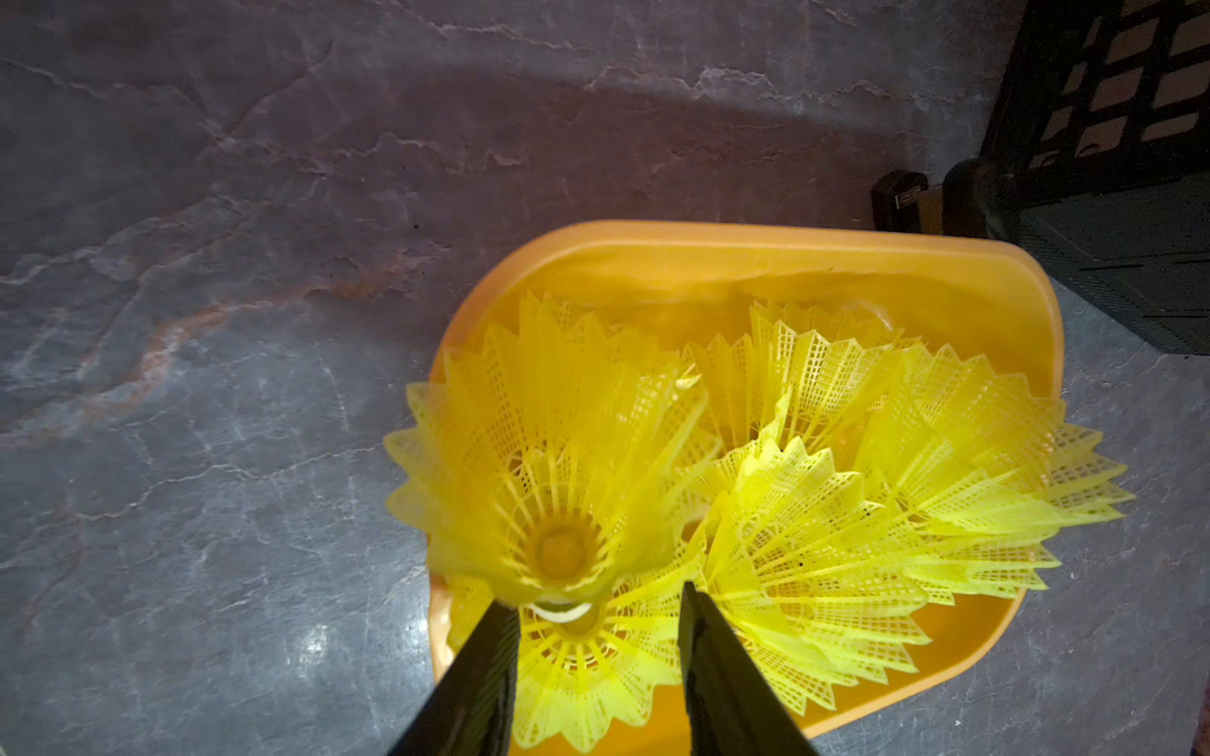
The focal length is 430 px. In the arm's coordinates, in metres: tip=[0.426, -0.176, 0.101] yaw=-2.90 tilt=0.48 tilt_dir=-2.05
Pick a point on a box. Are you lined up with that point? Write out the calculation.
Box: at (720, 252)
Going straight down, the gripper lands at: (589, 594)
Gap right in the image ≈ 0.043 m
Gap up in the image ≈ 0.080 m
Image right, in the arm's axes = (cos(yaw), sin(yaw)) = (cos(-2.90), sin(-2.90)) = (-0.971, -0.239)
Image up, in the arm's axes = (-sin(yaw), cos(yaw)) = (0.239, -0.971)
Move = gap right × image right + gap up × image up = 0.043 × (-0.971, -0.239) + 0.080 × (0.239, -0.971) = (-0.023, -0.088) m
Target = tip + move = (0.426, -0.176) + (-0.023, -0.088) = (0.403, -0.264) m
Distance to move = √((-0.023)² + (-0.088)²) = 0.091 m
Lined up (within 0.02 m)? 0.091 ≥ 0.02, so no
